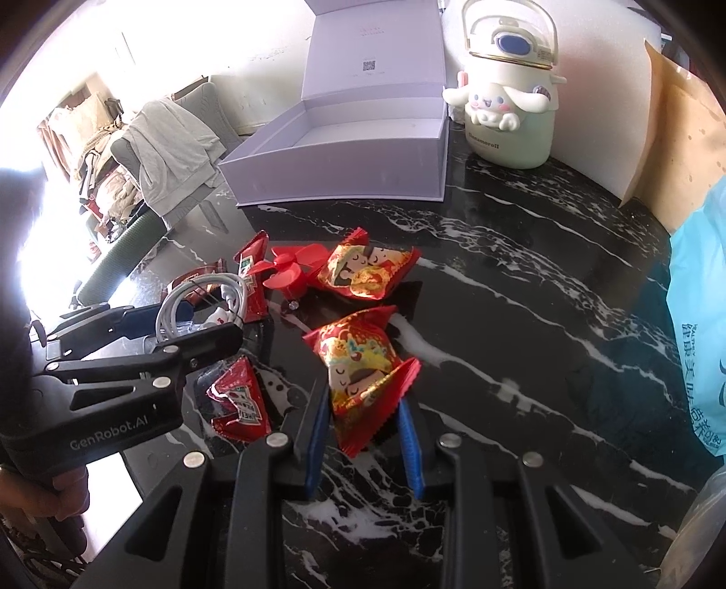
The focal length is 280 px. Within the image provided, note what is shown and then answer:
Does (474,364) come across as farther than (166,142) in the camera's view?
No

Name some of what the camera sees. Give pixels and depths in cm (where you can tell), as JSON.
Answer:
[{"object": "red candy packet", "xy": [358, 361], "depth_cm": 11.4}, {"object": "cable", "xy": [199, 299]}, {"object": "cartoon-dog bottle", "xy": [508, 122], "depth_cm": 17.1}, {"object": "blue plastic bag", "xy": [698, 340]}]

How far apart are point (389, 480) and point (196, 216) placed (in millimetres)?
363

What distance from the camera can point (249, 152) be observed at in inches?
10.84

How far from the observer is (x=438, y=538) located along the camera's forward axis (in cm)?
9.5

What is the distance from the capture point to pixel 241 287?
6.80 inches

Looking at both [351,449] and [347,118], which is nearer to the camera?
[351,449]

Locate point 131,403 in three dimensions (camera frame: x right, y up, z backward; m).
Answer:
(-0.075, -0.029, -0.065)

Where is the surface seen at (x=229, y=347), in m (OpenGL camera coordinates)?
(-0.070, -0.018, -0.138)

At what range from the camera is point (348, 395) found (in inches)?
4.31

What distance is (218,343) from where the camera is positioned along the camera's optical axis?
13.0 cm

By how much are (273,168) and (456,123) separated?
0.27 meters

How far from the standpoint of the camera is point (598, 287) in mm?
144

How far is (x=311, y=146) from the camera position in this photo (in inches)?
7.94

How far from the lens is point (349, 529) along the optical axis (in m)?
0.11

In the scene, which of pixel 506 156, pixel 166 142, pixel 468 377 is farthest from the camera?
pixel 166 142

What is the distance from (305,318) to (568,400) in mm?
168
